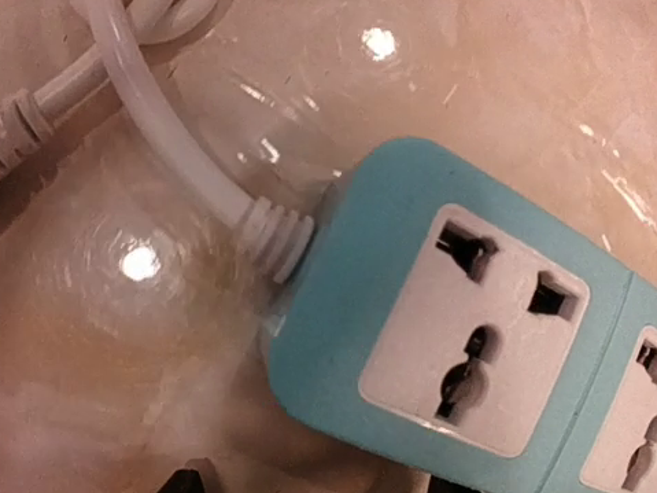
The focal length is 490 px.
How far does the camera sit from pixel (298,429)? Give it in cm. The z-distance from the camera to pixel (298,429) is 9.9 centimeters.
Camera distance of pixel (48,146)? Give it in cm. Pixel (48,146) sits 9.3 centimeters from the camera.
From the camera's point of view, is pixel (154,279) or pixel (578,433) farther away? Of the two, pixel (578,433) and pixel (154,279), the farther is pixel (154,279).
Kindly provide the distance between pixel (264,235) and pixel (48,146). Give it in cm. As the crow flies, pixel (264,235) to pixel (48,146) is 5.6 centimeters.
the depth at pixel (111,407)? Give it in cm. Along the camera's viewing axis, pixel (111,407) is 9.3 centimeters out.
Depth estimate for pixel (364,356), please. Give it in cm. Relative to the camera, pixel (364,356) sits at a depth of 6.5 centimeters.
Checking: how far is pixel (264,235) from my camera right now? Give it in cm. The distance between the camera and pixel (264,235) comes out to 8.2 centimeters.
